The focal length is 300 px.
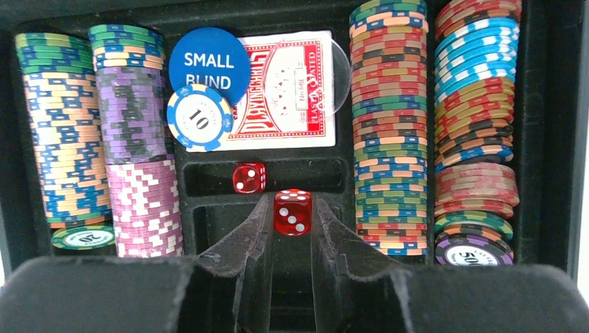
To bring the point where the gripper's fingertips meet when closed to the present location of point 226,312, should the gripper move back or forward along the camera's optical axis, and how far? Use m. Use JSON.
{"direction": "back", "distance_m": 0.098}

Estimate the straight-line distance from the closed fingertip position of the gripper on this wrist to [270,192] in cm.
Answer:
4.5

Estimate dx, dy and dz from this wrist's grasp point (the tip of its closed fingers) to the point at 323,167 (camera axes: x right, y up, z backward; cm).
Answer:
(1.8, 1.6, -4.4)

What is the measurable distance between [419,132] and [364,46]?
0.051 metres

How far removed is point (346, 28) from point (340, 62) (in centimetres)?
1.9

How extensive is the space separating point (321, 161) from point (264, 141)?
4.0 centimetres

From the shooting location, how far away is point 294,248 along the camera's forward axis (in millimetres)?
203

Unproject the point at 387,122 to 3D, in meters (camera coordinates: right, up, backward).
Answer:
(0.046, 0.022, -0.150)

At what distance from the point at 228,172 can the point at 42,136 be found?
0.350 ft

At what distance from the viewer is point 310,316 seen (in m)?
0.186

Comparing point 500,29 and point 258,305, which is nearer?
point 258,305

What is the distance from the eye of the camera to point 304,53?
0.165m

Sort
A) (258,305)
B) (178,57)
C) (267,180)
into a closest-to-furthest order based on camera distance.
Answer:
(258,305) → (178,57) → (267,180)

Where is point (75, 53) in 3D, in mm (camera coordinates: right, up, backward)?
(-128, 66, -171)

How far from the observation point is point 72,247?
7.97 inches

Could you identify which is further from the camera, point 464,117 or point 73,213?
point 73,213

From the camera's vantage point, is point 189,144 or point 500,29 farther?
point 189,144

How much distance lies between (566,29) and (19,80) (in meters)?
0.293

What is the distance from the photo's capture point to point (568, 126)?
0.455 ft

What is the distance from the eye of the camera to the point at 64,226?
0.177 metres

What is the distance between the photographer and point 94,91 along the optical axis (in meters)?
0.181

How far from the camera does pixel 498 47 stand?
0.142 meters

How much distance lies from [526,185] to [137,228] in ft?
0.704

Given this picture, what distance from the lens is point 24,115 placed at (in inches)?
7.21

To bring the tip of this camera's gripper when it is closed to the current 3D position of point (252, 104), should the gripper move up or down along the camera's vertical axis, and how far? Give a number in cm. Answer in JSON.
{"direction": "up", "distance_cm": 5.3}

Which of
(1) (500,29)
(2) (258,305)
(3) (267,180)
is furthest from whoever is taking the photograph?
(3) (267,180)

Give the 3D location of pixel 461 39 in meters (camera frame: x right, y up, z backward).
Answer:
(0.081, 0.063, -0.146)
